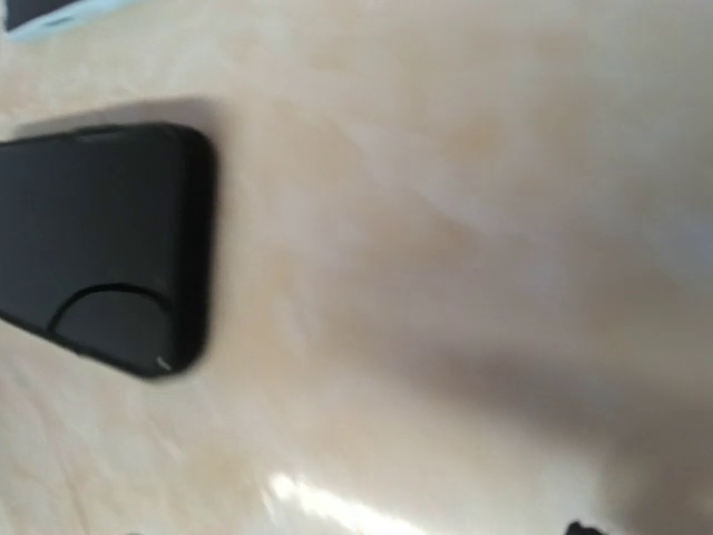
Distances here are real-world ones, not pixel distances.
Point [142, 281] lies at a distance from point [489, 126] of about 10.5 cm.
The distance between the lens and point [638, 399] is 9.7 cm.
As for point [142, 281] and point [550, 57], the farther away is point [142, 281].
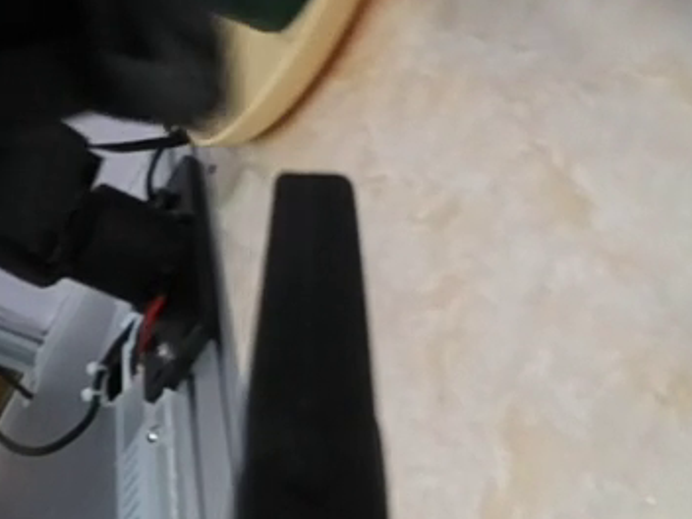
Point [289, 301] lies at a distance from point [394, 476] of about 24.7 cm.
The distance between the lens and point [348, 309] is 10.0 cm.
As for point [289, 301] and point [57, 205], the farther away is point [57, 205].
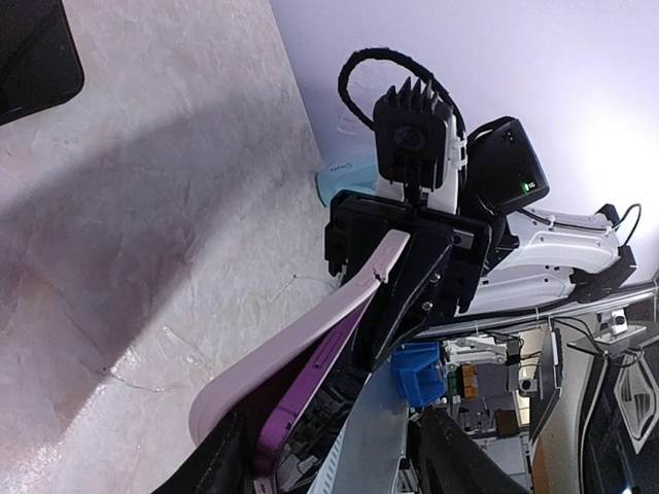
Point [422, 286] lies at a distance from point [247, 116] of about 27.7 cm.
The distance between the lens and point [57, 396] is 12.6 cm.
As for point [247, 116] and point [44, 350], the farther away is point [247, 116].
